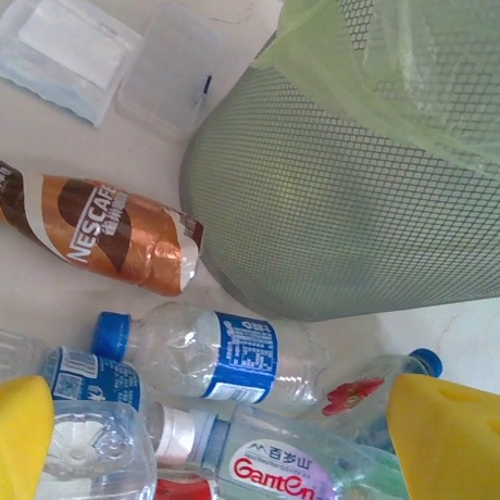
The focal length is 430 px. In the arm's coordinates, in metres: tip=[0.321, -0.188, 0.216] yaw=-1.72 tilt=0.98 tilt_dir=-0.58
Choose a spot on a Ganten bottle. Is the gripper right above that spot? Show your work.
Ganten bottle: at (299, 461)
Where the gripper would land: (76, 411)
Offset right in the picture ≈ 0.131 m
Offset up in the picture ≈ -0.027 m
Picture right, in the arm's axes = (cos(yaw), sin(yaw)) = (cos(-1.72), sin(-1.72)) = (-0.149, -0.989)
Picture up, in the arm's axes = (-sin(yaw), cos(yaw)) = (0.989, -0.149)
Move = offset right · picture right + offset up · picture up = 0.131 · (-0.149, -0.989) + (-0.027) · (0.989, -0.149) = (-0.046, -0.126) m
Target = tip + move = (0.321, -0.188) + (-0.046, -0.126) = (0.275, -0.314) m
Distance to move = √((-0.046)² + (-0.126)²) = 0.134 m
Lined up (within 0.02 m)? 0.134 ≥ 0.02, so no
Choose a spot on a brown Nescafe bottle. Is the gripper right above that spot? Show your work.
Brown Nescafe bottle: at (72, 223)
Where the gripper would land: (76, 411)
Offset right in the picture ≈ -0.007 m
Offset up in the picture ≈ 0.102 m
Picture right, in the arm's axes = (cos(yaw), sin(yaw)) = (cos(-1.72), sin(-1.72)) = (-0.149, -0.989)
Picture up, in the arm's axes = (-sin(yaw), cos(yaw)) = (0.989, -0.149)
Move = offset right · picture right + offset up · picture up = -0.007 · (-0.149, -0.989) + 0.102 · (0.989, -0.149) = (0.102, -0.008) m
Target = tip + move = (0.321, -0.188) + (0.102, -0.008) = (0.423, -0.196) m
Distance to move = √(0.102² + (-0.008)²) = 0.102 m
Lined up (within 0.02 m)? 0.102 ≥ 0.02, so no
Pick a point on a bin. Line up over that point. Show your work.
Bin: at (386, 174)
Where the gripper would land: (76, 411)
Offset right in the picture ≈ 0.098 m
Offset up in the picture ≈ 0.096 m
Picture right, in the arm's axes = (cos(yaw), sin(yaw)) = (cos(-1.72), sin(-1.72)) = (-0.149, -0.989)
Picture up, in the arm's axes = (-sin(yaw), cos(yaw)) = (0.989, -0.149)
Move = offset right · picture right + offset up · picture up = 0.098 · (-0.149, -0.989) + 0.096 · (0.989, -0.149) = (0.080, -0.111) m
Target = tip + move = (0.321, -0.188) + (0.080, -0.111) = (0.401, -0.299) m
Distance to move = √(0.080² + (-0.111)²) = 0.137 m
Lined up before moving (within 0.02 m)? 0.137 ≥ 0.02, so no
